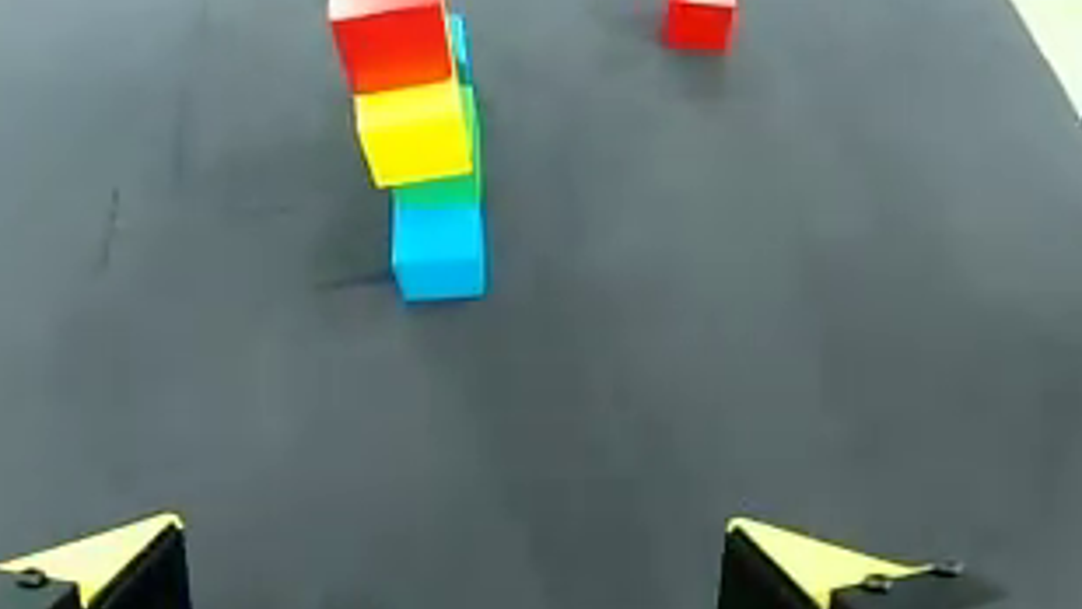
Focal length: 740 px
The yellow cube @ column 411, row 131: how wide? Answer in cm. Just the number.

3.0

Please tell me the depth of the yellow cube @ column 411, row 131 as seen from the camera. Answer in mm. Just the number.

210

